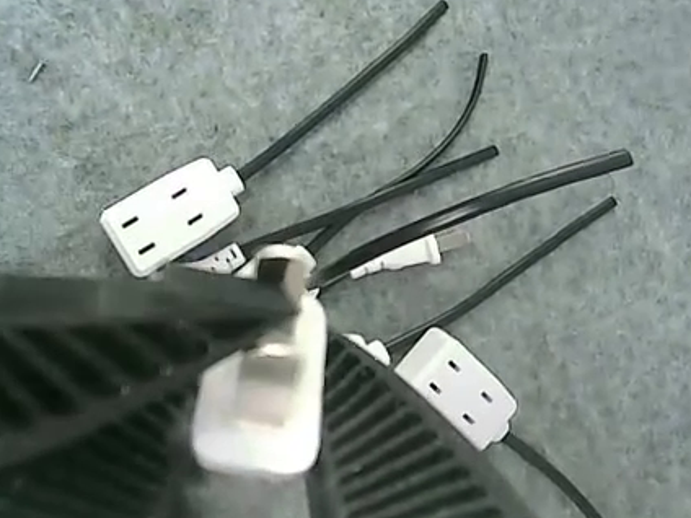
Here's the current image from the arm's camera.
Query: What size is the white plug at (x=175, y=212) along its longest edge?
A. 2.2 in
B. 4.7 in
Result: A
